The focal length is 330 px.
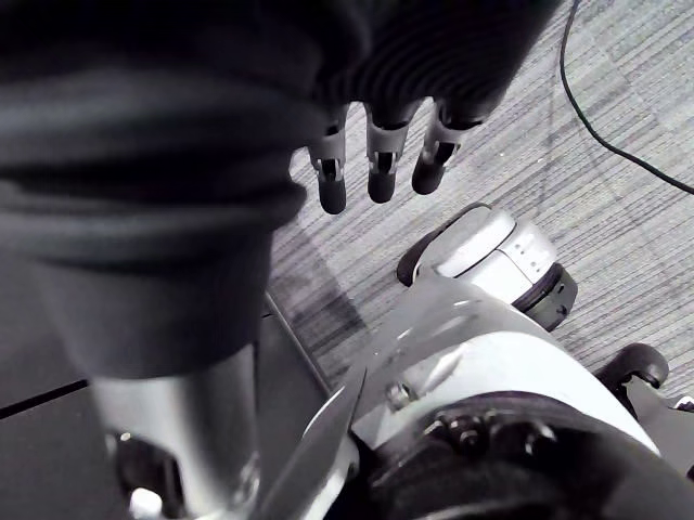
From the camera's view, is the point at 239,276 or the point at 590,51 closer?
the point at 239,276

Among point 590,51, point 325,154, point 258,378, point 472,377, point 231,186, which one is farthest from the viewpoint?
point 590,51

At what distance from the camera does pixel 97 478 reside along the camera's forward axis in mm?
201

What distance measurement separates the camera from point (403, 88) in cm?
7.4

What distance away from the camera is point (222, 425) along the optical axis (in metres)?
0.072

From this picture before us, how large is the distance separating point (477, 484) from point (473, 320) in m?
0.090

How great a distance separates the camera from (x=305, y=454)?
114 mm

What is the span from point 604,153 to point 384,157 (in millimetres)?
580

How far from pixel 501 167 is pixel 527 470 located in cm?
60.4

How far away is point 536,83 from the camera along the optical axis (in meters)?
0.544

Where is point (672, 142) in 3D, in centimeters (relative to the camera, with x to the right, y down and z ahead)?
(52.8, -20.6, 50.3)

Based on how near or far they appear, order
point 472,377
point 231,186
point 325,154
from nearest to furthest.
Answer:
point 231,186 → point 472,377 → point 325,154

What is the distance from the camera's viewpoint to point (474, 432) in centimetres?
8.6

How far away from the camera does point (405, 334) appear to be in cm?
18.3

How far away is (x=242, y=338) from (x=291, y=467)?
2.72 inches

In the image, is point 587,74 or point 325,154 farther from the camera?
point 587,74

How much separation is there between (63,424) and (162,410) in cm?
20.3

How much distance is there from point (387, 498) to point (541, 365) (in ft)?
0.233

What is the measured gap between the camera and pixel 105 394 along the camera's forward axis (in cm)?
6.5

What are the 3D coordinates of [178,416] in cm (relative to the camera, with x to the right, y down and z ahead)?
(-3.3, 3.0, 6.7)

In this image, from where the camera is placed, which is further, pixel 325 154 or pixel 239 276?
pixel 325 154

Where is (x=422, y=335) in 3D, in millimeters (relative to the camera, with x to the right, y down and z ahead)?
(42, 31, 161)

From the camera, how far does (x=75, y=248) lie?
0.051 meters
